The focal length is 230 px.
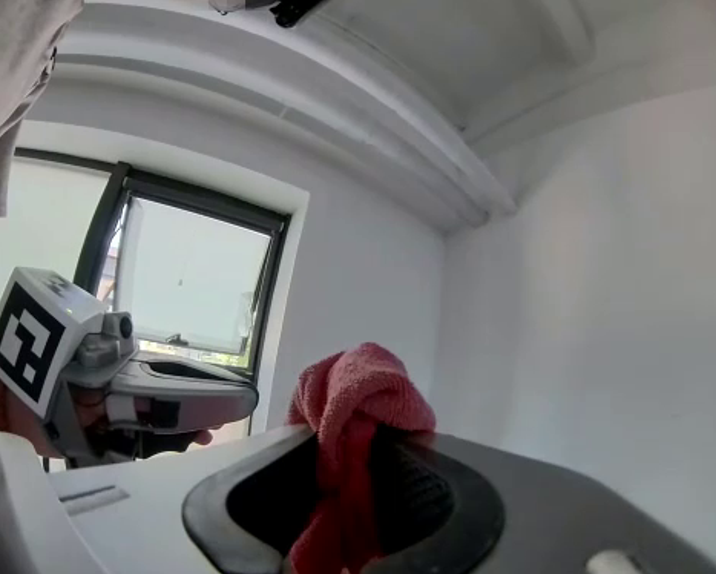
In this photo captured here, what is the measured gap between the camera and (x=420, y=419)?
8.4cm

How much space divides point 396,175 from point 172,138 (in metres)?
1.075

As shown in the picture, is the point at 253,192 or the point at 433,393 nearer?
the point at 253,192

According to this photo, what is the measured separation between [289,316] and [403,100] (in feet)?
3.192

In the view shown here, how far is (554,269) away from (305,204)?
4.110 ft

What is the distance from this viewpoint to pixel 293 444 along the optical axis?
0.072 meters

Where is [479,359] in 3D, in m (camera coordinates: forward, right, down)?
(1.184, 0.682, 0.394)

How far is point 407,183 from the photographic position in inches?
49.53

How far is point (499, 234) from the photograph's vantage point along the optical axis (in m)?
1.308

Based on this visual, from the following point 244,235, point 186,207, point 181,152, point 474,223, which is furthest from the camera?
point 474,223

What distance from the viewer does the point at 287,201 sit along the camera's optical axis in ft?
3.704

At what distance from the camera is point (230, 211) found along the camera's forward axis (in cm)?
109.9

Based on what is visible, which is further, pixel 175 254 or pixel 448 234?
pixel 448 234

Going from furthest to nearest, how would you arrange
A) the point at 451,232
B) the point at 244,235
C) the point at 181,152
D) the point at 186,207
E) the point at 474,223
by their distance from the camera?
the point at 451,232
the point at 474,223
the point at 244,235
the point at 186,207
the point at 181,152

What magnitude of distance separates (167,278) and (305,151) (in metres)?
0.979

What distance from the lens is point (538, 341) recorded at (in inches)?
37.10

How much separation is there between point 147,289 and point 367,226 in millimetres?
1237

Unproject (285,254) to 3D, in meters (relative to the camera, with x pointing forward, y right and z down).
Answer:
(1.104, -0.350, -0.165)

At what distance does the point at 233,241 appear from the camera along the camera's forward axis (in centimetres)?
120.7

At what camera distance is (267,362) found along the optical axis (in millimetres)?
932

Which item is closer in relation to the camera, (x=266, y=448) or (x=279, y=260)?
(x=266, y=448)

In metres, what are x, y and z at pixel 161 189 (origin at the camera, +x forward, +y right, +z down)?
(0.905, -0.963, -0.515)

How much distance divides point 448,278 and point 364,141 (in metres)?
1.009
